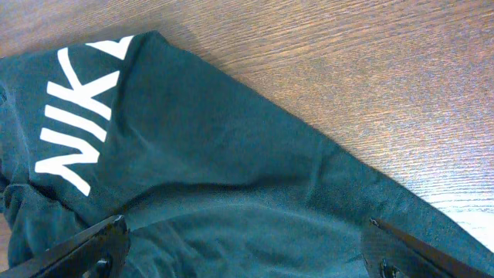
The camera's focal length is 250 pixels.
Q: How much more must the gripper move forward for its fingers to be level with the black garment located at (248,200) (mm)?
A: 138 mm
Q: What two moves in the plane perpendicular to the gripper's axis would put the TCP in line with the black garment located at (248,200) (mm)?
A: right: 3 mm and down: 95 mm
